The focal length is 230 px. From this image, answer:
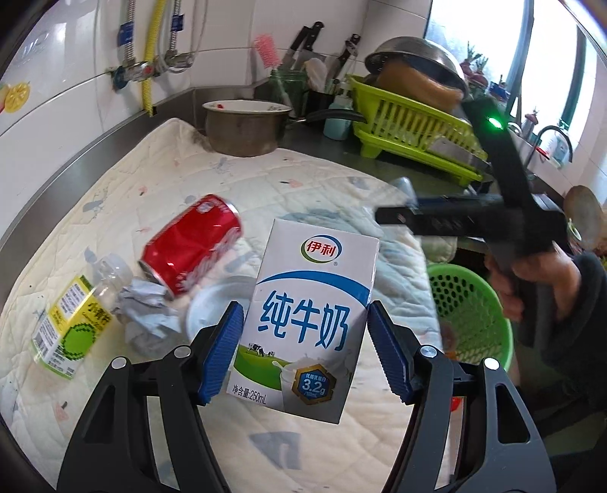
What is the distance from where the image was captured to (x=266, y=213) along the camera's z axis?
32.1 cm

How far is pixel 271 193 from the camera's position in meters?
0.353

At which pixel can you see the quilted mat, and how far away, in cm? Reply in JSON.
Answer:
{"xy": [113, 197], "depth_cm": 27.9}

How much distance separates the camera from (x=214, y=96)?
476 mm

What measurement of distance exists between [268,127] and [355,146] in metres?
0.262

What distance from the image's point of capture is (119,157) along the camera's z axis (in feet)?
0.932

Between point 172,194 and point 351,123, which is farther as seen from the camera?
point 351,123

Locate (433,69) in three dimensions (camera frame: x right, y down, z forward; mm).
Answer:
(279, -382, 343)

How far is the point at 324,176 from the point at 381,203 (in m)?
0.111

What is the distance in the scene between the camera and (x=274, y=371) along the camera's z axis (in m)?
0.102

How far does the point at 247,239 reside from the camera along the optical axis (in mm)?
285

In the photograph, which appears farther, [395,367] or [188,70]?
[188,70]

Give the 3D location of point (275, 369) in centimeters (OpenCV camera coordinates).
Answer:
(-1.5, 6.1, 10.2)

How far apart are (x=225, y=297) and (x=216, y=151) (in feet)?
1.092

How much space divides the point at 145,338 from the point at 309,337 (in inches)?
5.83

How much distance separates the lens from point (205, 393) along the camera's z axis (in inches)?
2.40

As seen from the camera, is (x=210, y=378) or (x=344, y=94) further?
(x=344, y=94)

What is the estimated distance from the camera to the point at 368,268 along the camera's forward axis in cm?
12.2
